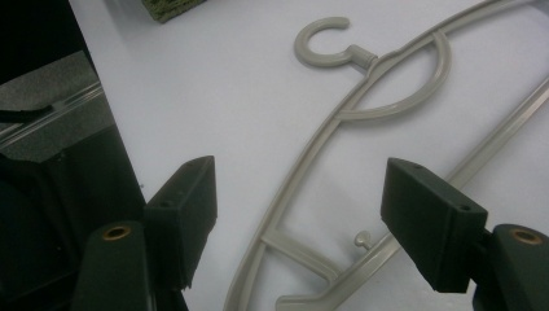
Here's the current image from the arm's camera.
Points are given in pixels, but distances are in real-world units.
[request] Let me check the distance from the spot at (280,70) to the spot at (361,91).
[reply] 75 millimeters
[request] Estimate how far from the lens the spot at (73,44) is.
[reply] 1190 millimeters
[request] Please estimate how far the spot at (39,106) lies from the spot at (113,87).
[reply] 1347 millimeters
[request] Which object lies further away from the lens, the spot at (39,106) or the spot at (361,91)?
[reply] the spot at (39,106)
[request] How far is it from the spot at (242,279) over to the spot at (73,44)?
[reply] 1432 millimeters
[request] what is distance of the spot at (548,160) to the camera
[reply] 180 millimeters
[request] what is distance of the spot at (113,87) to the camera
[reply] 278 millimeters
